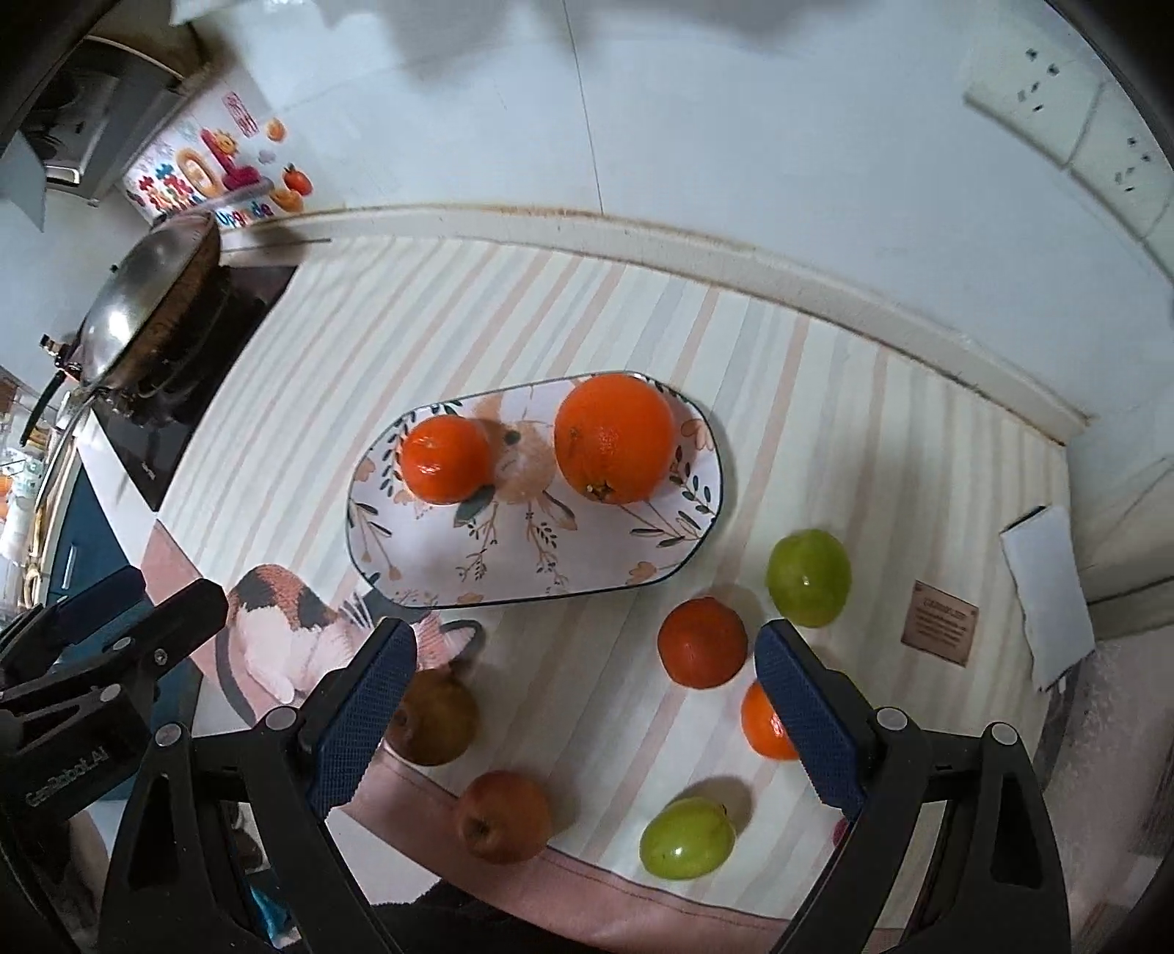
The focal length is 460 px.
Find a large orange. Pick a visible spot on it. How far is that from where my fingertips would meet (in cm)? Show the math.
Where the fingertips would meet: pixel (588, 624), depth ~ 12.9 cm
Large orange: pixel (615, 437), depth ~ 25.5 cm
Forward = object depth - fingertip depth = 25.5 - 12.9 = 12.6 cm
Right of the fingertips ~ 1.6 cm
Down from the fingertips ~ -7.1 cm
Total distance = sqrt(forward**2 + right**2 + down**2) = sqrt(12.6**2 + 1.6**2 + (-7.1)**2) = 14.6 cm
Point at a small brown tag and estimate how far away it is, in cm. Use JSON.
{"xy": [941, 622], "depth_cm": 25.8}
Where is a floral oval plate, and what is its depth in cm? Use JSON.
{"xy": [529, 566], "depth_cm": 30.9}
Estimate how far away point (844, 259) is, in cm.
29.7
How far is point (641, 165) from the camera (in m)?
0.30
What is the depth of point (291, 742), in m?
0.06
